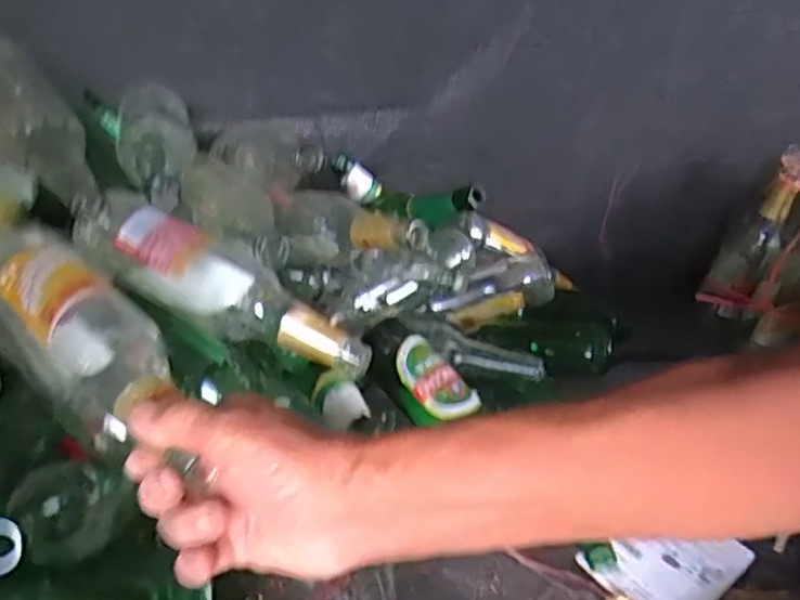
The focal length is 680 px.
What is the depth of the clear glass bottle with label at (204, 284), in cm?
55.9
